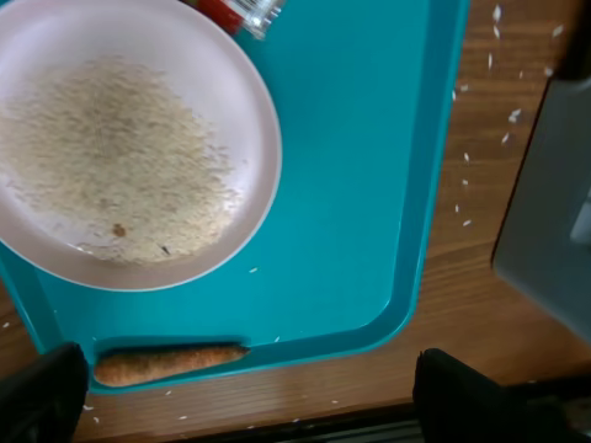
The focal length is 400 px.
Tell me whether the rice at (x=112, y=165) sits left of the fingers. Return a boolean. True
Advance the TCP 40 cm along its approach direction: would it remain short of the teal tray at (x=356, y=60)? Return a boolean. False
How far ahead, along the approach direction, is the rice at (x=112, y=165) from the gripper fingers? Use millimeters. 156 mm.
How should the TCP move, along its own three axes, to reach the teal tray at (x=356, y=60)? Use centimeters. Right by 6.4 cm, then up by 5.4 cm, then forward by 19.1 cm.
